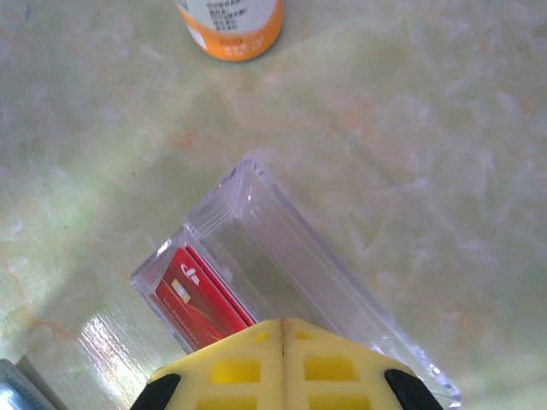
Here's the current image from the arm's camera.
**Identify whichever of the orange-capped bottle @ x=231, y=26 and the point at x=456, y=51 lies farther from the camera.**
the point at x=456, y=51

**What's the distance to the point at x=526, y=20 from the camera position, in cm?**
about 17.8 centimeters

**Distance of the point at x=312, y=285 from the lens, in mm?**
about 168 millimeters

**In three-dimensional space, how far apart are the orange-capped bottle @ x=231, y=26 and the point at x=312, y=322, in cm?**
about 14.8 centimeters

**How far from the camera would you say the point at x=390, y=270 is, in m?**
about 0.167 meters

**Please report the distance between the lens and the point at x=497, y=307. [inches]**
about 6.3 inches

